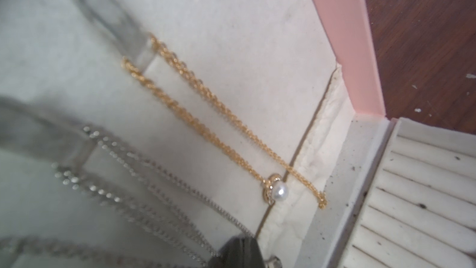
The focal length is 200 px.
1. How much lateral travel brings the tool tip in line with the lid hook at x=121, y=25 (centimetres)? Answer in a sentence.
The side offset from the fingertips to the lid hook at x=121, y=25 works out to 3.2 centimetres left.
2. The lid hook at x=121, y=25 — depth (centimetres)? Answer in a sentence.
The distance from the camera to the lid hook at x=121, y=25 is 5.4 centimetres.
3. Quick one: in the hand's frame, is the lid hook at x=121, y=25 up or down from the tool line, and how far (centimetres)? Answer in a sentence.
In the wrist camera image, the vertical offset of the lid hook at x=121, y=25 from the gripper's pointing line is 8.5 centimetres up.
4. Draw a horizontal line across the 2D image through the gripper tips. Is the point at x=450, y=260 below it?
Yes.
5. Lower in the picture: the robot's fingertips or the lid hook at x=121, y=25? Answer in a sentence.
In the picture, the robot's fingertips appear lower than the lid hook at x=121, y=25.
